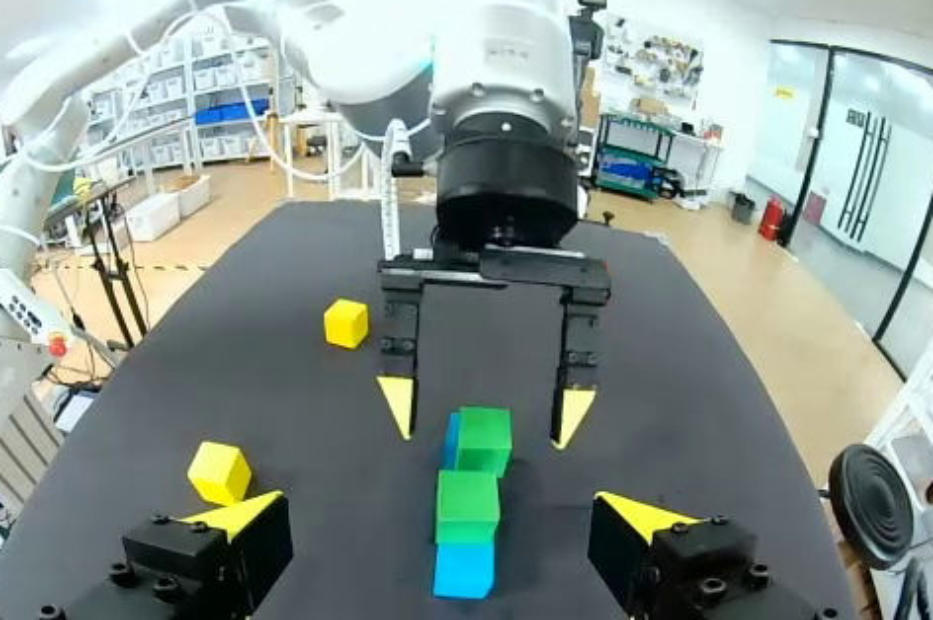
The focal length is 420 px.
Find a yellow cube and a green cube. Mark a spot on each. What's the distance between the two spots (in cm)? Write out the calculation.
Yellow cube: pixel (220, 470), depth ≈ 22.4 cm
Green cube: pixel (467, 514), depth ≈ 19.1 cm
Offset in the image plane ≈ 15.2 cm
Depth offset = 22.4 − 19.1 = 3.3 cm
Total distance = √(offset in the image plane² + depth offset²) = √(15.2² + 3.3²) = 15.6 cm
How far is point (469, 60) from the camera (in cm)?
20.2
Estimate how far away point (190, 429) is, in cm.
28.0
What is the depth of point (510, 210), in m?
0.176
